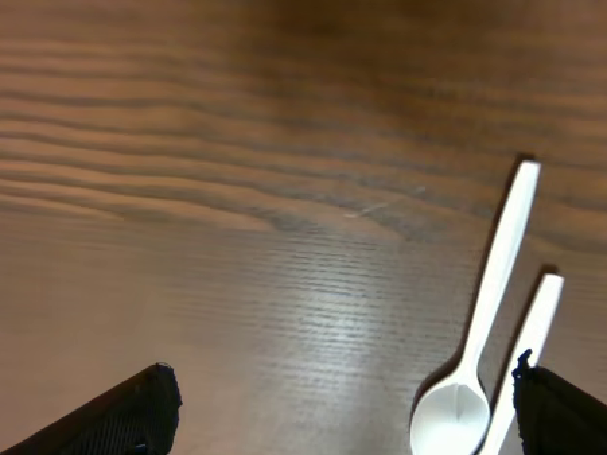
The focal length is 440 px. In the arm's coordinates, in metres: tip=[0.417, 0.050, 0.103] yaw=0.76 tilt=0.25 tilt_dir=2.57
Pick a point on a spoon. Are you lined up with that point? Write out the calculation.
Spoon: pixel (451, 411)
Spot straight below the gripper: (354, 254)
Error right in the image ≈ 0.049 m
Error up in the image ≈ -0.079 m
Image right, in the arm's axes = (cos(yaw), sin(yaw)) = (cos(0.76), sin(0.76)) = (0.725, 0.689)
Image up, in the arm's axes = (-sin(yaw), cos(yaw)) = (-0.689, 0.725)
Move = error right × image right + error up × image up = 0.049 × (0.725, 0.689) + (-0.079) × (-0.689, 0.725) = (0.090, -0.024) m
Target = tip + move = (0.417, 0.050) + (0.090, -0.024) = (0.507, 0.026) m
Length of the move = √(0.090² + (-0.024)²) = 0.093 m
Lined up (within 0.02 m)? 0.093 ≥ 0.02, so no
